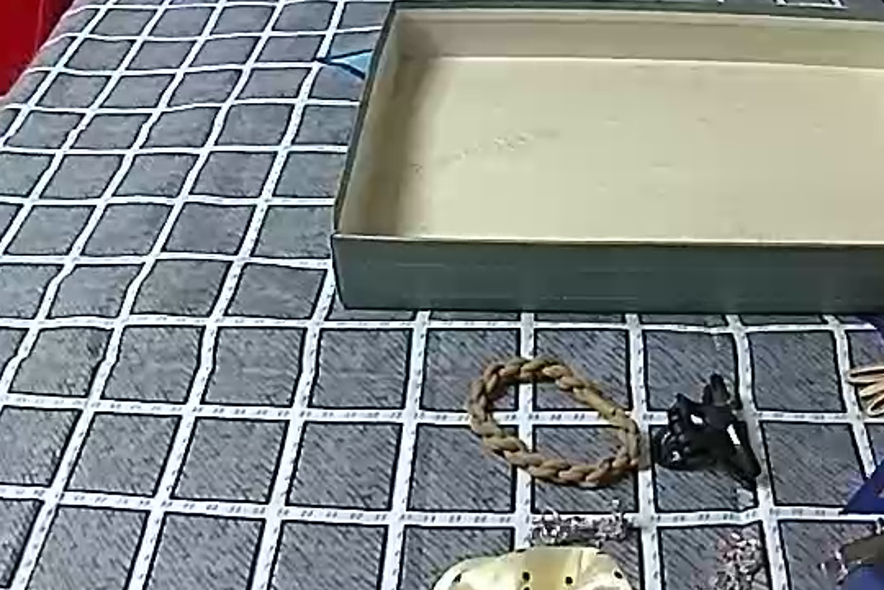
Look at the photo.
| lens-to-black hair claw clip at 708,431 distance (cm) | 31.9 |
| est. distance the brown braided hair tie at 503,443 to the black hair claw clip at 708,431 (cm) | 6.8 |
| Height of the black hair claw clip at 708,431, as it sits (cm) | 1.6 |
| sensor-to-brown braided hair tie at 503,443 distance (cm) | 33.0 |
